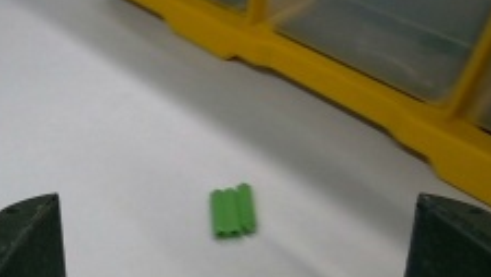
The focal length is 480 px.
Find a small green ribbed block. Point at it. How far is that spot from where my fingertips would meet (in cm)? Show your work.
Where the fingertips would meet: pixel (230, 219), depth ≈ 11.2 cm
Small green ribbed block: pixel (230, 201), depth ≈ 21.2 cm
Forward = object depth - fingertip depth = 21.2 - 11.2 = 10.0 cm
Right of the fingertips ≈ 0.8 cm
Down from the fingertips ≈ -0.2 cm
Distance = sqrt(forward^2 + right^2 + down^2) = sqrt(10.0^2 + 0.8^2 + (-0.2)^2) = 10.0 cm
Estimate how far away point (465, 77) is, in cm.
20.1
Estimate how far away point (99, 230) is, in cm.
20.4
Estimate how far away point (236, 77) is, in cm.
28.2
